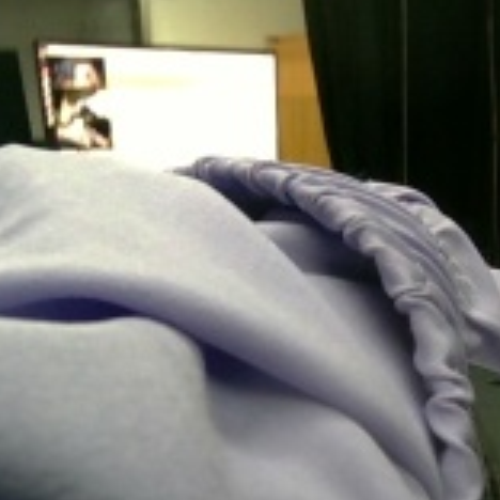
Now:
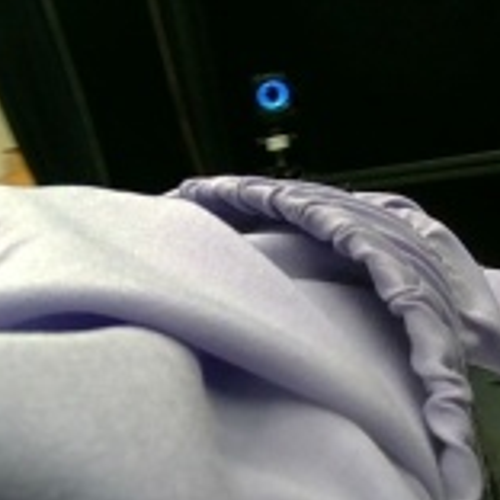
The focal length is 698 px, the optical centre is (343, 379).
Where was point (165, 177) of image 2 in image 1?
[455, 73]
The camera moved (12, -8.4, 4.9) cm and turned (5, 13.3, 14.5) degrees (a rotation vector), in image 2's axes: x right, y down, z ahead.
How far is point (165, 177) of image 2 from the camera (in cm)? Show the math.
In image 1: (455, 73)
Lens distortion: small
Without the rotation = (455, 73) rotated by (-5, -13.3, -14.5) degrees = (222, 145)
Shift in x = 222 - 165 = 57 px
Pixels from centre = 222 - 343 = -121 px
Depth = (focal length × move right - pixels from centre × move ahead) / shift = (698 × 12 - (-121) × 4.9) / 57 = (8376 - (-592.9)) / 57 = 8968.9 / 57 = 157.3 cm
